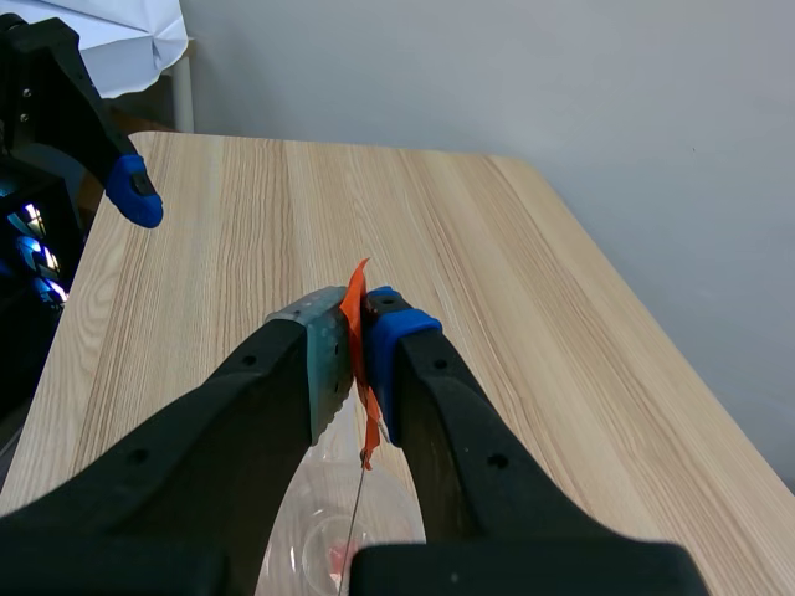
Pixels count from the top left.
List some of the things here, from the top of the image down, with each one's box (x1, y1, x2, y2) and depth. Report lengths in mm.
1. white paper: [0, 0, 188, 98], 670 mm
2. clear plastic cup: [257, 399, 425, 596], 313 mm

